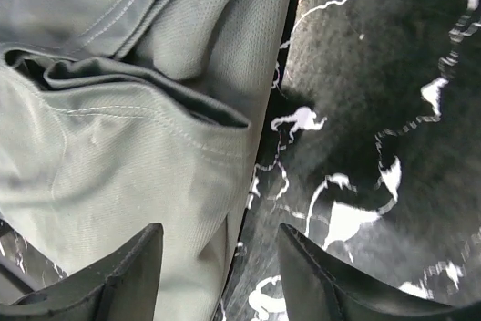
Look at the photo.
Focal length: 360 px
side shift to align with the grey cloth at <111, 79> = 4.9 cm left
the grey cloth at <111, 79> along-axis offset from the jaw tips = 6.0 cm
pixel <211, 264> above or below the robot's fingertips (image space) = below
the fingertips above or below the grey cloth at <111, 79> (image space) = below
